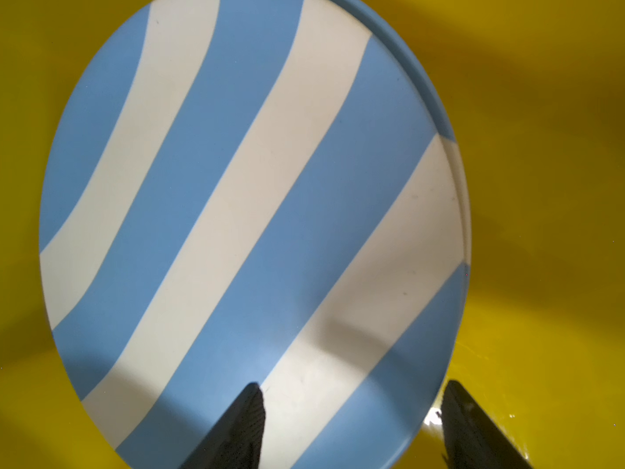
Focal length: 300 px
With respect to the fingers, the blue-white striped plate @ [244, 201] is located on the left.
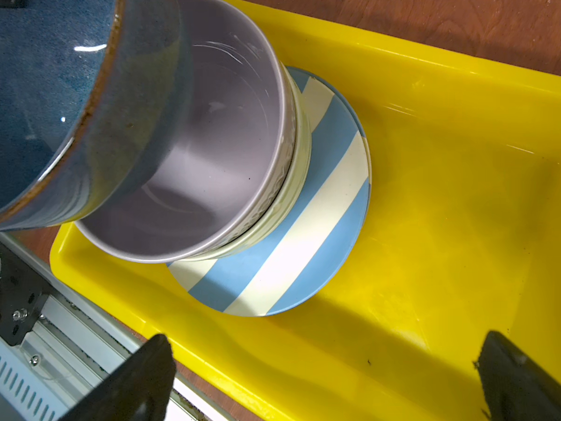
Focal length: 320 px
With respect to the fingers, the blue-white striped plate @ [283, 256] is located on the left.
